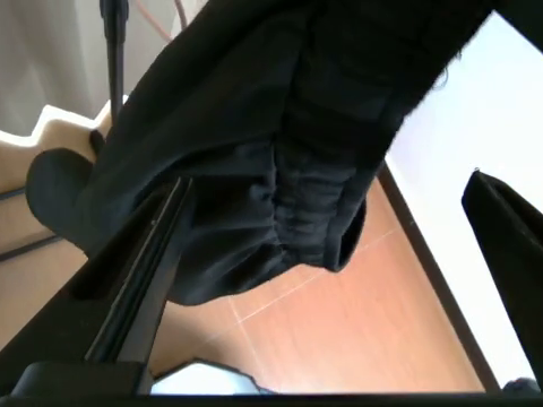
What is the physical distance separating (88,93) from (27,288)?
0.560m

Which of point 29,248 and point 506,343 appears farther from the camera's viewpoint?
point 506,343

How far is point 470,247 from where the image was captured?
1365 mm

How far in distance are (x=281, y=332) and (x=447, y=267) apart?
0.756 metres

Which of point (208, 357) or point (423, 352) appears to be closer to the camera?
point (208, 357)

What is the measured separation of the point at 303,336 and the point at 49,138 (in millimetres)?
1044

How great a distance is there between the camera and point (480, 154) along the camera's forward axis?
1.209m

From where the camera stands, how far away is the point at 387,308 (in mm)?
1470

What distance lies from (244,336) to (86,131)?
2.740 ft

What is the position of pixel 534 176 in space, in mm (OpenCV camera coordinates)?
(816, -83, 1082)

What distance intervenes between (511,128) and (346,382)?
1.022 metres

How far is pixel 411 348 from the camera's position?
1.448 meters

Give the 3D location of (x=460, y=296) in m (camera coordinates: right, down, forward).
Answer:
(0.792, 0.390, 1.488)

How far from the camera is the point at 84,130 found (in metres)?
1.236

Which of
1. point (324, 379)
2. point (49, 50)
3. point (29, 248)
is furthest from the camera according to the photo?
point (324, 379)

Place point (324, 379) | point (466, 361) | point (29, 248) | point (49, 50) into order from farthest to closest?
point (466, 361)
point (324, 379)
point (29, 248)
point (49, 50)

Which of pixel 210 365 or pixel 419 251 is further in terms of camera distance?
pixel 419 251

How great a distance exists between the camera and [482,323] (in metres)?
1.443

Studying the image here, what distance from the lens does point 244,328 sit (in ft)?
4.062

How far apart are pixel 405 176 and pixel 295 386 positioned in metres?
0.916

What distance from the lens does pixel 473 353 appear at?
4.930 feet

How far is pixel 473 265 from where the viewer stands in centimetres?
138.6

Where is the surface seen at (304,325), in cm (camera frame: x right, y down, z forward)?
(12.1, 43.2, 131.9)
